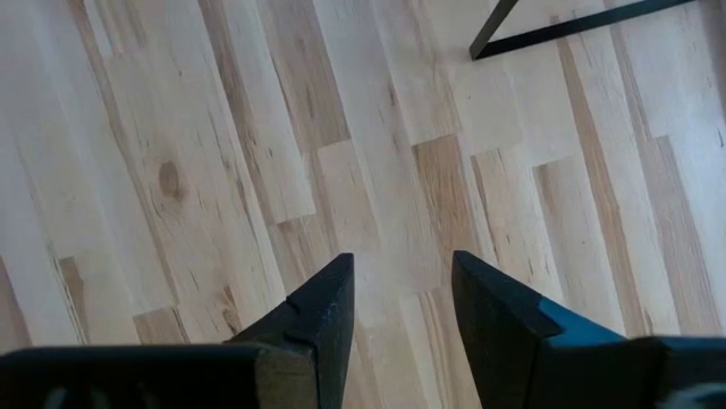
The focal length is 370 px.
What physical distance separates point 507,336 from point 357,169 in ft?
0.784

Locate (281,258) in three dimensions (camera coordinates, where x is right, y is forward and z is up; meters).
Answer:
(-0.073, 0.306, -0.044)

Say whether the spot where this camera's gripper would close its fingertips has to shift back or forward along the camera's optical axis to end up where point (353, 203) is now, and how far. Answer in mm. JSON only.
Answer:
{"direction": "forward", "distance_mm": 194}

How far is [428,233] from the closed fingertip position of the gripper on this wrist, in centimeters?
19.9

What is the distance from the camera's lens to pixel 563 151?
299 millimetres

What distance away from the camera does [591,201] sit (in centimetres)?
30.2

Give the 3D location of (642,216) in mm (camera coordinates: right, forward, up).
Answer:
(225, 302, -9)

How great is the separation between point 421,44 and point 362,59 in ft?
0.159

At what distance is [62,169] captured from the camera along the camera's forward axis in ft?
0.983

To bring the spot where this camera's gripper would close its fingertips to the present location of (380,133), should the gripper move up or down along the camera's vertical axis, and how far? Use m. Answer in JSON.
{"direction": "up", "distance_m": 0.077}

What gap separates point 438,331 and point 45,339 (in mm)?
332

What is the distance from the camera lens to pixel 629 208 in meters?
0.302

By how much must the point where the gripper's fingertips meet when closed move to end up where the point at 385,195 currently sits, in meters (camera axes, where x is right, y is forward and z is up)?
(0.001, 0.193, 0.026)

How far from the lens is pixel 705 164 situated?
0.981ft

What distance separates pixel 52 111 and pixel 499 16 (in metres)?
0.348

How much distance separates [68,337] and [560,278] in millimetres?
418

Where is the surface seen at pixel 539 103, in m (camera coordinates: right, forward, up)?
(0.137, 0.297, 0.082)

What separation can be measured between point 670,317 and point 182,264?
16.27 inches

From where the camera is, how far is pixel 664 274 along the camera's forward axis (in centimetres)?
30.6

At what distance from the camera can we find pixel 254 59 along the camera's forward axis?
295 mm

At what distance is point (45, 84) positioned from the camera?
0.296m

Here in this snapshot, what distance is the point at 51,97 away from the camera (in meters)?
0.296
